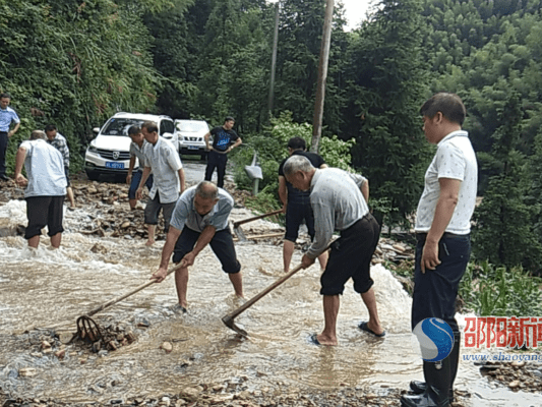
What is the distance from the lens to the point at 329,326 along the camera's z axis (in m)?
5.50

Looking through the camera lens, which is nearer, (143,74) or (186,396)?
(186,396)

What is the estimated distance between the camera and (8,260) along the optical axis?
8258 mm

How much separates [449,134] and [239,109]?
1109 inches

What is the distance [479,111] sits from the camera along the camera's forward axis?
6516 centimetres

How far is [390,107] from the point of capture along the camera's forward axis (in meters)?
25.6

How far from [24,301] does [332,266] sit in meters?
3.49

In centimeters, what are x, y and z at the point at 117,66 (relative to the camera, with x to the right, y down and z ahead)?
(-485, -432, 2044)

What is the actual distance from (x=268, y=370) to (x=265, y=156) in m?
13.0

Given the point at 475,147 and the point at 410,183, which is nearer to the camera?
the point at 410,183

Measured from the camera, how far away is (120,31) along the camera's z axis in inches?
822

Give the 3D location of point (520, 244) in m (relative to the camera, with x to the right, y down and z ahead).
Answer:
(12.63, 2.09, 33.15)

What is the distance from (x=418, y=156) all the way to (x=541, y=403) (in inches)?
857

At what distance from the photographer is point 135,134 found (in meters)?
9.08

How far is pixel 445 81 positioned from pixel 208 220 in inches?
2786

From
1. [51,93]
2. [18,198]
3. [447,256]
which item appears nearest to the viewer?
[447,256]

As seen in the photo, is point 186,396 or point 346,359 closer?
point 186,396

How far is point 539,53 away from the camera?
225ft

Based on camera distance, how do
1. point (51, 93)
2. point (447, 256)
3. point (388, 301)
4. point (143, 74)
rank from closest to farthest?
1. point (447, 256)
2. point (388, 301)
3. point (51, 93)
4. point (143, 74)

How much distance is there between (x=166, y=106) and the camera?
127 feet

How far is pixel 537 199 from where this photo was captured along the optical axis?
41692 millimetres

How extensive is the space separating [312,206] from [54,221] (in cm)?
437

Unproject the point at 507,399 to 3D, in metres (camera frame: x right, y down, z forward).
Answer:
(1.61, 1.33, 4.44)
